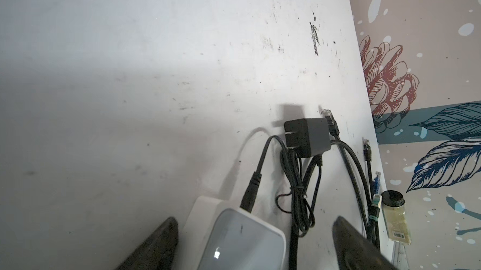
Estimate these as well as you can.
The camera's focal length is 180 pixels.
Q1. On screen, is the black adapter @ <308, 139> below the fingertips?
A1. no

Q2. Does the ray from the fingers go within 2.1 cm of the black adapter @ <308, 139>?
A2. no

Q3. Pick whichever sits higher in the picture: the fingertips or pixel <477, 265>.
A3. the fingertips

